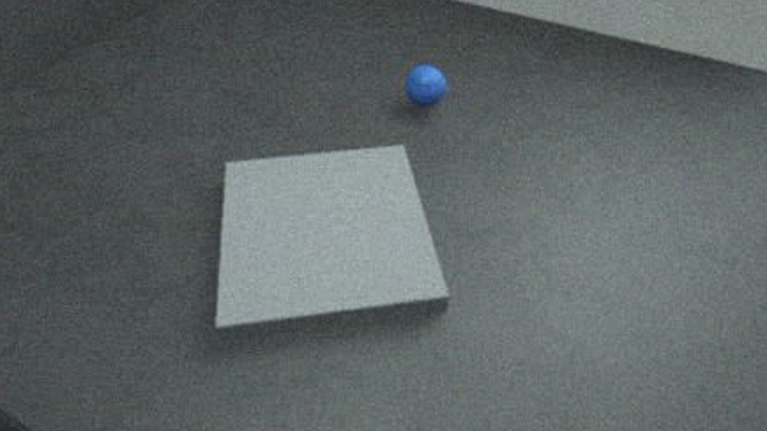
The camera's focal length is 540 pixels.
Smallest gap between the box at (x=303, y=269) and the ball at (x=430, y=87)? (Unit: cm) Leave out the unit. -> 7
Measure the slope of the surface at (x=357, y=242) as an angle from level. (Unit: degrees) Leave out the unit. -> 0
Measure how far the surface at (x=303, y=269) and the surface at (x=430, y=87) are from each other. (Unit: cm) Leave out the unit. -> 23
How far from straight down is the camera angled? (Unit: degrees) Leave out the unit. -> 42
